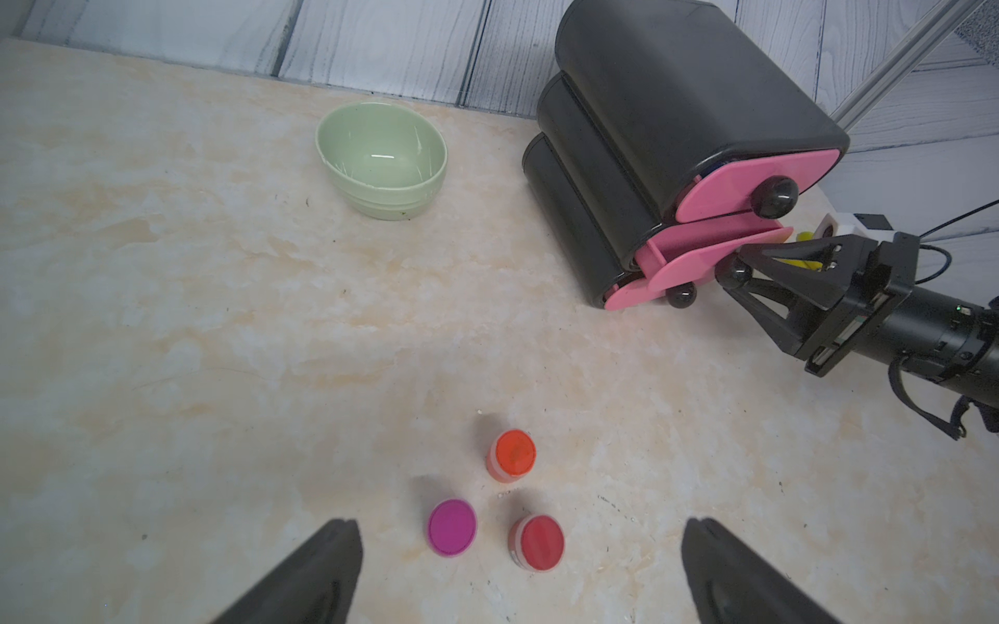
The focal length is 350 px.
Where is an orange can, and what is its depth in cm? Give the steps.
Position in the image: (511, 456)
Endpoints: (492, 475), (530, 437)
Span in pixels = sqrt((530 - 492)^2 + (475 - 437)^2) = 54 px
Physical span: about 3.8 cm
Distance from the camera = focal length * physical span / span in pixels = 350 * 3.8 / 54 = 24.6 cm
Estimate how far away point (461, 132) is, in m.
0.44
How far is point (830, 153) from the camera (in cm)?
27.2
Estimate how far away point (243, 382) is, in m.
0.26
